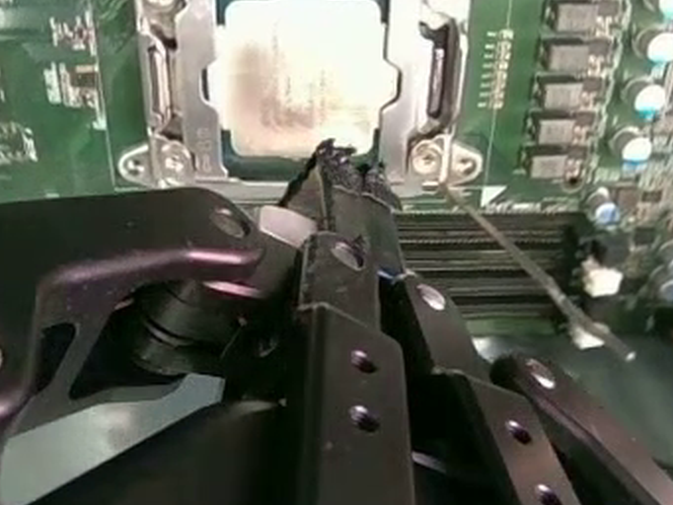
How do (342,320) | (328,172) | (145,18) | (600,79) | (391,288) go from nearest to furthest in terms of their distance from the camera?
(342,320), (391,288), (328,172), (145,18), (600,79)

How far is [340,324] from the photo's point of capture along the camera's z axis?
0.097 metres

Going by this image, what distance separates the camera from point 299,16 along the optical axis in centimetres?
19.1

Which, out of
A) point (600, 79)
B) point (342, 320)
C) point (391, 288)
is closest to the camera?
point (342, 320)

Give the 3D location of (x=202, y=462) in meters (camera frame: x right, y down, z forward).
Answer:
(-0.013, 0.020, 0.076)

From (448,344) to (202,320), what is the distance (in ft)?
0.116

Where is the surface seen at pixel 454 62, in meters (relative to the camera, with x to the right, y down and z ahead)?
(0.030, -0.049, 0.203)

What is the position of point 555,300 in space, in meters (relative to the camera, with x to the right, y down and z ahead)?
(0.065, 0.015, 0.240)

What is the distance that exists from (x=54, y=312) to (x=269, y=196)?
14.3cm

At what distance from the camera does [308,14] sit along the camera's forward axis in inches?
7.51

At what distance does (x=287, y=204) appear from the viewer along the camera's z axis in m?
0.156

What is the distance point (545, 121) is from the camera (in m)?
0.213

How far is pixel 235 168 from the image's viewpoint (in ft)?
0.710

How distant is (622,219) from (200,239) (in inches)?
6.72

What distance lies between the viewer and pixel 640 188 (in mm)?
231

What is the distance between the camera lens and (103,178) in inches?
8.72

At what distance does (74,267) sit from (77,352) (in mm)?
13

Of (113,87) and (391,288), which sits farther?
(113,87)

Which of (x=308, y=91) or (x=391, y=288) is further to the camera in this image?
(x=308, y=91)

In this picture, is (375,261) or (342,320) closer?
(342,320)

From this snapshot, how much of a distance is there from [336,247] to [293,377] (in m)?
0.037

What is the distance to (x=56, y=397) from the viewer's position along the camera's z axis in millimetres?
92
